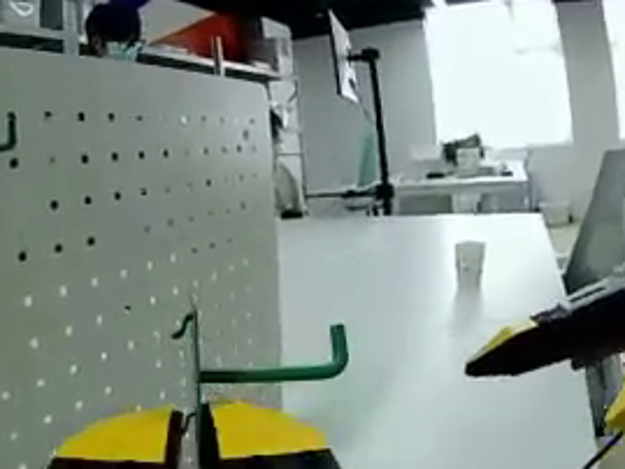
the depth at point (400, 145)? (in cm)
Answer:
Around 548.0 centimeters
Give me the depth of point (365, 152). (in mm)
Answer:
Around 2292 millimeters
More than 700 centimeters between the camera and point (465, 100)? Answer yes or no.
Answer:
No
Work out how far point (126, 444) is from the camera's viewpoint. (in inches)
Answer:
Around 3.4 inches
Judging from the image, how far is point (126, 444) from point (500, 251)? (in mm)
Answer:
Around 1313 millimeters
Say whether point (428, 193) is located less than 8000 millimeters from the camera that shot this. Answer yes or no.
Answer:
Yes
